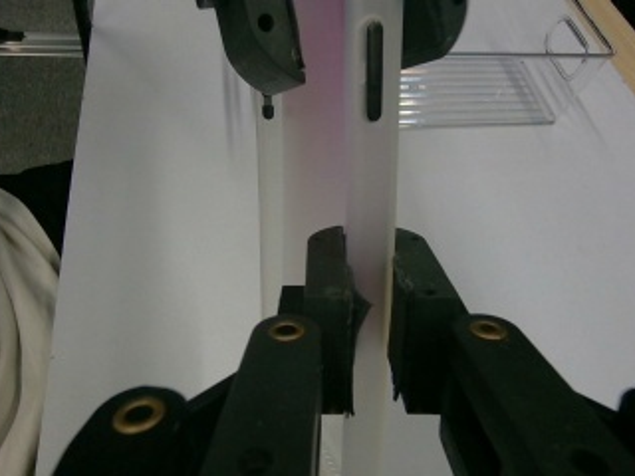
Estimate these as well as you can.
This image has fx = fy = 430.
Operator: Which sits closer to the camera, the spot at (235, 413) or the spot at (24, 318), in this frame? Reply in plain English.
Robot: The spot at (235, 413), by the look of it.
Operator: What's the z-distance of the spot at (217, 165) from the camera? Reply in plain English.
Robot: About 316 millimeters from the camera.
Operator: Report the point-to-point distance between the spot at (199, 223) and the spot at (217, 165). Reply in plain English.
Robot: About 50 millimeters apart.
Operator: The spot at (199, 223) is how far from the camera? Reply in plain English.
Robot: I'd estimate 290 millimeters.
